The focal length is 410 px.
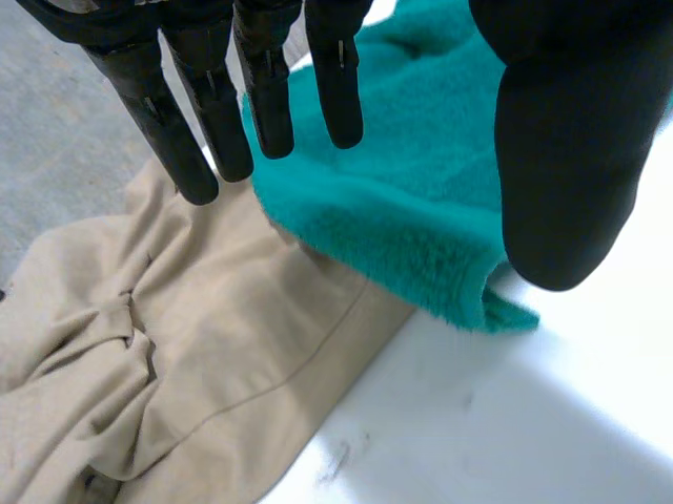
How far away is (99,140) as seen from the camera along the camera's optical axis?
22.92 inches

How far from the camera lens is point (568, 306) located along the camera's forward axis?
188 millimetres

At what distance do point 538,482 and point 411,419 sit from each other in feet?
0.180

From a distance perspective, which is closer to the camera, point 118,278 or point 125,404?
point 125,404

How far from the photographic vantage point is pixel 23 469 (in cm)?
21.5

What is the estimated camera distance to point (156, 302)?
0.996 feet

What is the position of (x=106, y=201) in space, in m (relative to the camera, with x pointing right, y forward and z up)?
(-0.346, 0.616, 0.082)

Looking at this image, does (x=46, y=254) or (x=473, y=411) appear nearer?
(x=473, y=411)

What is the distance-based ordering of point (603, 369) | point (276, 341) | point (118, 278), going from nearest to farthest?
point (603, 369), point (276, 341), point (118, 278)

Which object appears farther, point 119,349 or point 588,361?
point 119,349

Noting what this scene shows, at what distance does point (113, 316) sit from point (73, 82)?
42.0cm

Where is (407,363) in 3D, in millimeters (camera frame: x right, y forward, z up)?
(35, 204, -54)

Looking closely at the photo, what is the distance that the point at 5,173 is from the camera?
0.547m

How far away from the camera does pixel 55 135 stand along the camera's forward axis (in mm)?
556

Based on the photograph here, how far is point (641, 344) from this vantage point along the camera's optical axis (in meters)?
0.169

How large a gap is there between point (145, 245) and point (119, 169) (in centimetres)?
33.6

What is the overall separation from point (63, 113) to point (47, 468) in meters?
0.506

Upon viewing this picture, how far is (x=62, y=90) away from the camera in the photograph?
54.1cm

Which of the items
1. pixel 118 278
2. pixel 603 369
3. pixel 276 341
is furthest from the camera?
pixel 118 278

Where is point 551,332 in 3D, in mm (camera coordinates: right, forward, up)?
(97, 185, -35)

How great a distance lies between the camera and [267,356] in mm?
231

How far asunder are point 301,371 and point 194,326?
0.268ft

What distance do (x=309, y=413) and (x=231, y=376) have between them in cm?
5.1
